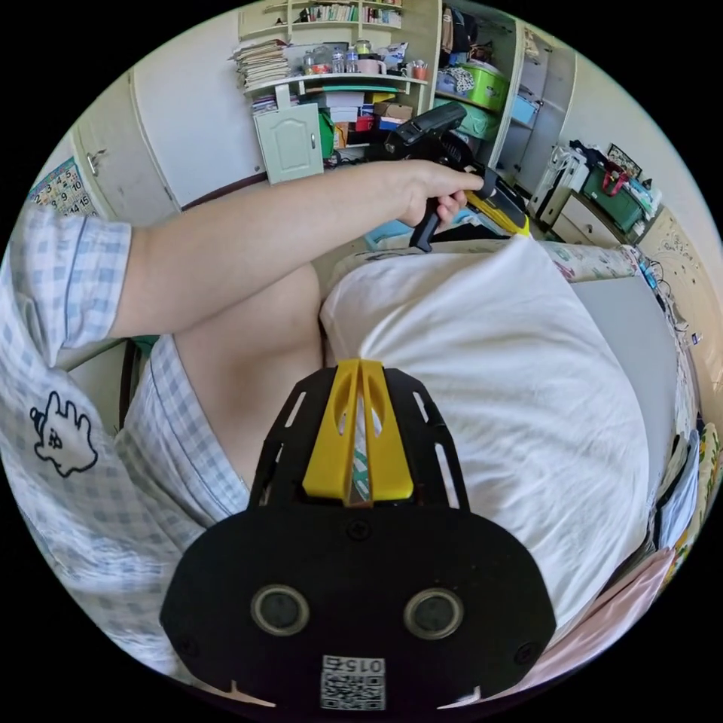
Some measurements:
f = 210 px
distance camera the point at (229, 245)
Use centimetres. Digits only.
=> 13.3
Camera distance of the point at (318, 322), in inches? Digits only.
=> 12.4
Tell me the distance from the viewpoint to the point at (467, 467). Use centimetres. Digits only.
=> 20.4
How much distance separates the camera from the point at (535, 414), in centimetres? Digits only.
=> 20.4
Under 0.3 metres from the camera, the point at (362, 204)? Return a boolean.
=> true
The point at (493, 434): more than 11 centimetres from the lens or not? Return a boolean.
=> true
